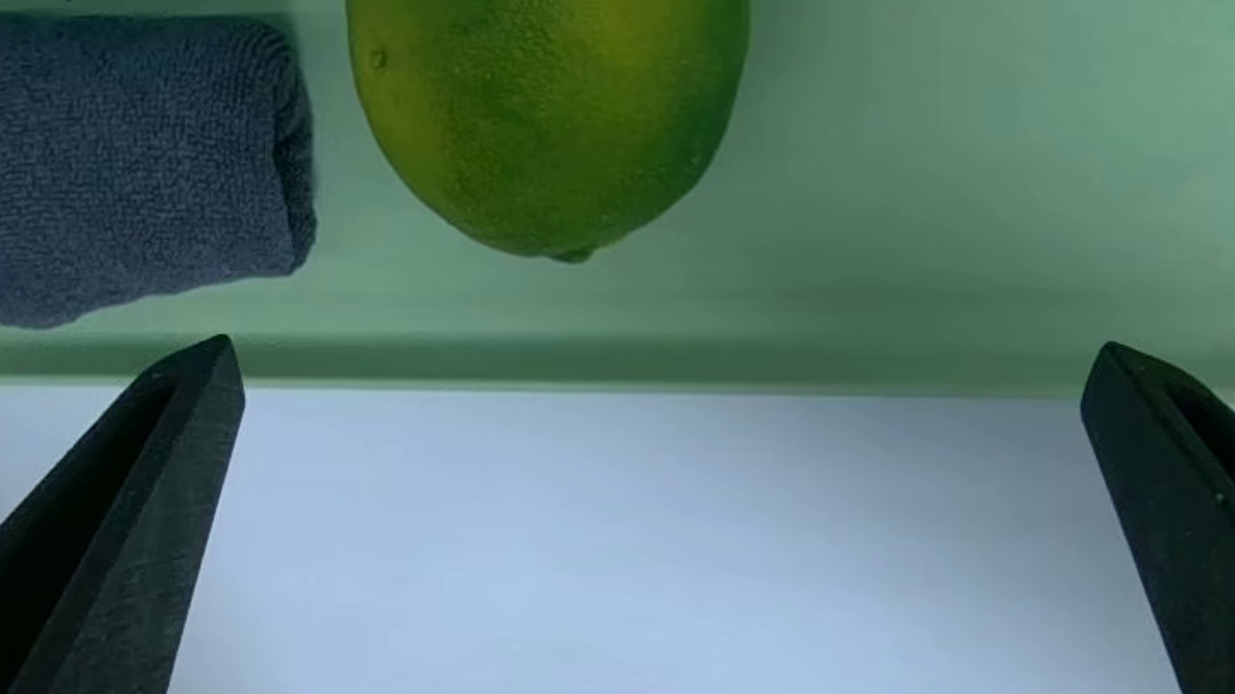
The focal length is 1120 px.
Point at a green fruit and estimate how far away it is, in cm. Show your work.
Location: (548, 17)
Endpoints: (348, 33), (749, 33)
Apparent span = 749 - 348 = 401 px
True span ≈ 6.2 cm
Depth = focal length * true span / apparent span = 1120 * 6.2 / 401 = 17.3 cm
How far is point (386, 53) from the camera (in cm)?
16.8
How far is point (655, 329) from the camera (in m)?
0.243
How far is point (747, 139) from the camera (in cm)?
21.8
